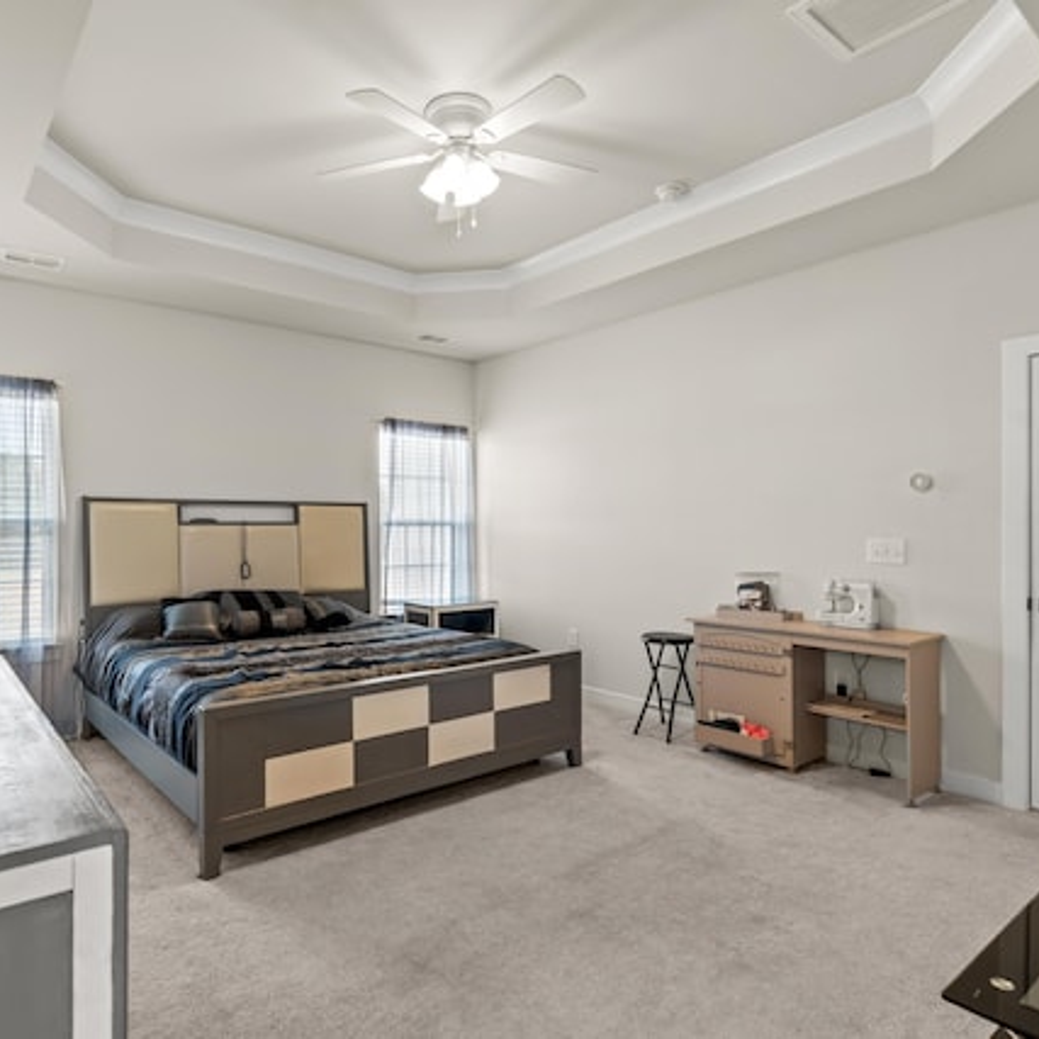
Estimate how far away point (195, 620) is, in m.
4.49
